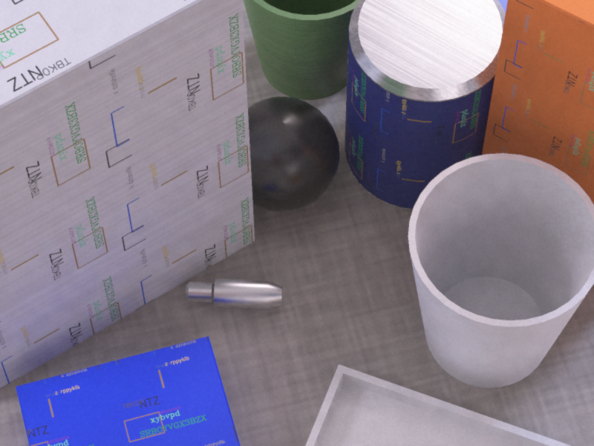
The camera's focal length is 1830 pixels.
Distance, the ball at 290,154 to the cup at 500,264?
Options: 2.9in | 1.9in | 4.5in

4.5in

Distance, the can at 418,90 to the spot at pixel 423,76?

0.3in

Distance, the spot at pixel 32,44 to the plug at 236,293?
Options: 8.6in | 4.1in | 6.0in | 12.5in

8.6in

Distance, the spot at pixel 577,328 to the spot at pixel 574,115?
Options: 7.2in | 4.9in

4.9in

